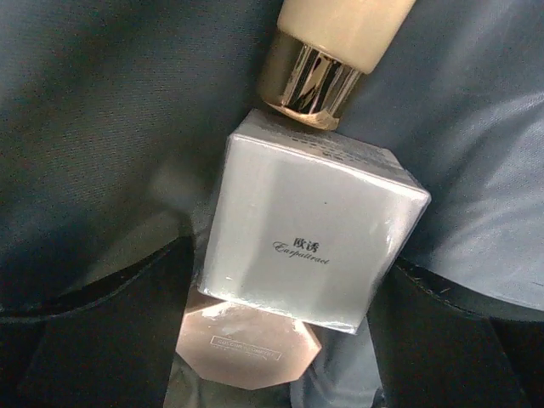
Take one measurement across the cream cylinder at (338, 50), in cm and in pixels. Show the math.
Physical size ≈ 3.1 cm
Endpoints: (280, 15), (372, 70)
Size in the image = √((372 - 280)² + (70 - 15)²) = 107 px
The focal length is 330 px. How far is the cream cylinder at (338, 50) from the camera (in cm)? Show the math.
Distance = focal length × physical size / size in the image = 330 × 3.1 / 107 = 9.6 cm
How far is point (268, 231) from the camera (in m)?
0.100
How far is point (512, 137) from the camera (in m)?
0.108
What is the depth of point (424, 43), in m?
0.106
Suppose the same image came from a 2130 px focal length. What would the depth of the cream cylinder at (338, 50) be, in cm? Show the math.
Distance = focal length × physical size / size in the image = 2130 × 3.1 / 107 = 61.7 cm
